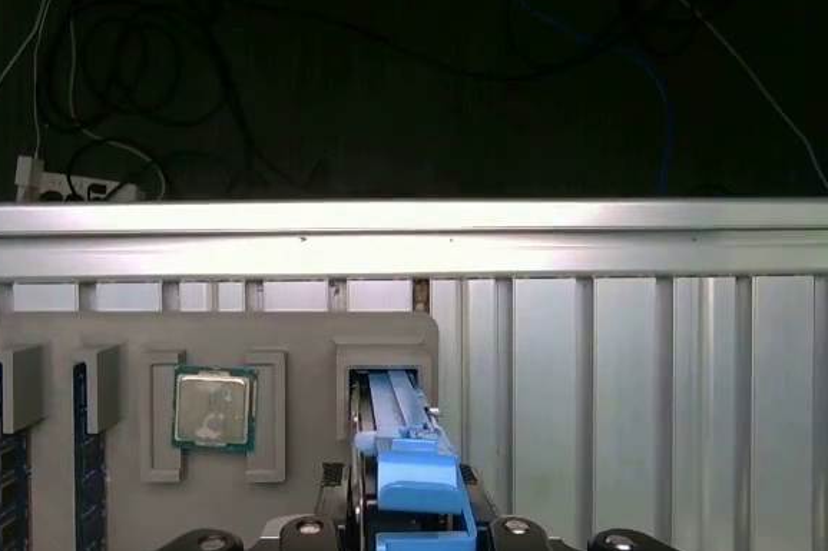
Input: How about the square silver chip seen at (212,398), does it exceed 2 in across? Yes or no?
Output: No.
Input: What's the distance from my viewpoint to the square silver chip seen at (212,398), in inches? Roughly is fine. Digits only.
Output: 10
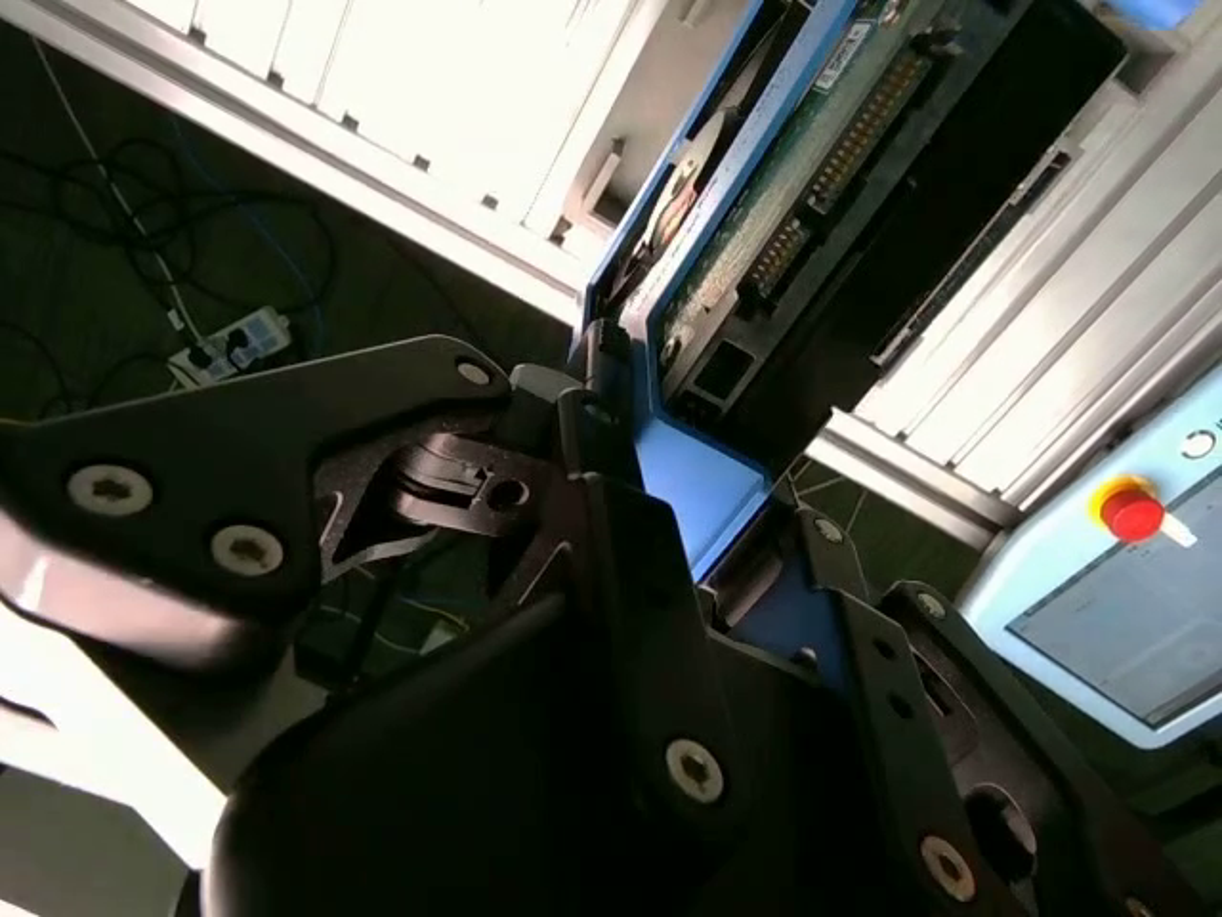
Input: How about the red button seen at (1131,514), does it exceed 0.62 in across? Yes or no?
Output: Yes.
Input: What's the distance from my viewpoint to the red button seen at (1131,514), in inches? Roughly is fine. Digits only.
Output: 17
